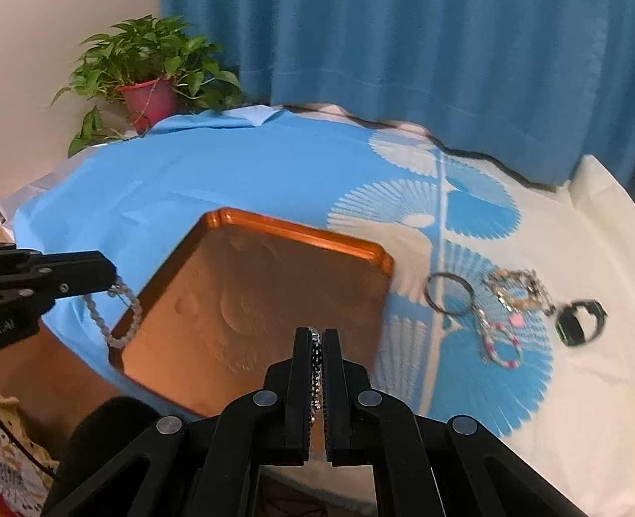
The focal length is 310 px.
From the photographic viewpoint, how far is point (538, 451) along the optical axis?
0.653ft

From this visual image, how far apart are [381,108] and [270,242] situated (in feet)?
1.511

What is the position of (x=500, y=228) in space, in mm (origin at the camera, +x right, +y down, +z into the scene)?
(300, -48, 441)

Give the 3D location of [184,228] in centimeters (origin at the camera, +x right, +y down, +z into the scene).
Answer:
(-18.6, -4.2, 40.3)

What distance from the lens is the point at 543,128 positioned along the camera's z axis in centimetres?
45.9

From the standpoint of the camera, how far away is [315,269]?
1.184 ft

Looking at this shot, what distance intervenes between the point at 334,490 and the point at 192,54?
788 millimetres

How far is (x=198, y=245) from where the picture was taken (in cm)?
37.9

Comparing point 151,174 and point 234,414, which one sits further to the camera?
point 151,174

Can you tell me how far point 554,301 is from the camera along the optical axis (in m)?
0.335

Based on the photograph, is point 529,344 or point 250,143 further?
point 250,143

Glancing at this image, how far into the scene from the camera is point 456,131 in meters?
0.566

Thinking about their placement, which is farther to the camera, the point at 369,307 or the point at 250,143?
the point at 250,143

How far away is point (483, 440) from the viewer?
53 mm

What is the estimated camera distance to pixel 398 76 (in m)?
0.590

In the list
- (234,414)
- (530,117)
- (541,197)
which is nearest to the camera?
(234,414)

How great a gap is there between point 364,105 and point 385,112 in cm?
5.1

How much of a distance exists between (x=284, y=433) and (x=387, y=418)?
0.025m

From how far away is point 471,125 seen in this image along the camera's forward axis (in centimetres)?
54.8

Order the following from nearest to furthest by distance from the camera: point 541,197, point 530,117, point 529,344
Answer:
point 529,344 < point 530,117 < point 541,197

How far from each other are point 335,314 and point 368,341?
0.045 metres

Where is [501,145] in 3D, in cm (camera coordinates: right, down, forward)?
(39.8, -24.2, 54.8)

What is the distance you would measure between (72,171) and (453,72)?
0.789 m
